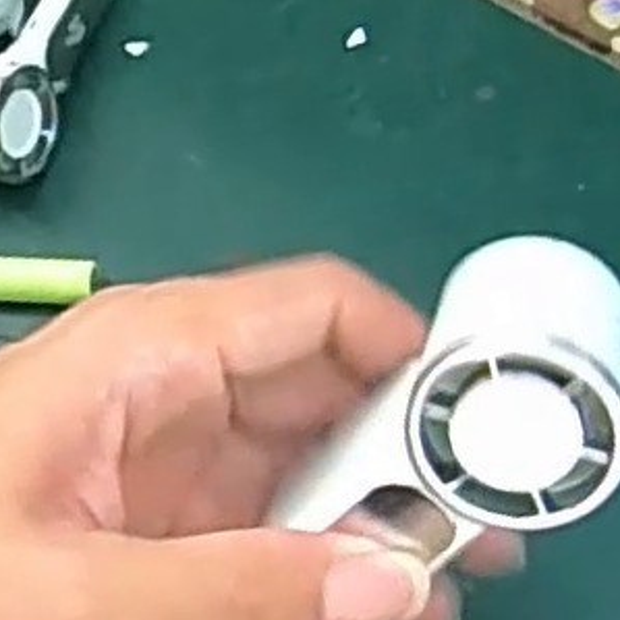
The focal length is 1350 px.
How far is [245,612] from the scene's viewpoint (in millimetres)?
243

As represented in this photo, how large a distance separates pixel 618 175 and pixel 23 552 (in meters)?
0.26

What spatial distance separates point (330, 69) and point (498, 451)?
0.25 metres

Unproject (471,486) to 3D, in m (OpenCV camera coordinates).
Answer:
(0.029, 0.032, 0.244)

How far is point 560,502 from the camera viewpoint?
9.50 inches

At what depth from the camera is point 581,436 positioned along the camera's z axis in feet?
0.77

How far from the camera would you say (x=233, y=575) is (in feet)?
0.80

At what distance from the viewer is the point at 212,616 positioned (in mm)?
241

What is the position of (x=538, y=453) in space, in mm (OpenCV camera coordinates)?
(41, 25, 239)

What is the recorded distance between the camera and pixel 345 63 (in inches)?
18.47

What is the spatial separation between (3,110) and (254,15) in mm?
98

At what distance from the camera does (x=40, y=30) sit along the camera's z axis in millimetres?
458

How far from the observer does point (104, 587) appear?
0.777ft

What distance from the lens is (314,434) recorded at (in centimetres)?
29.6

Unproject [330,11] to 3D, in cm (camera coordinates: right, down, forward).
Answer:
(0.7, -10.7, 47.9)
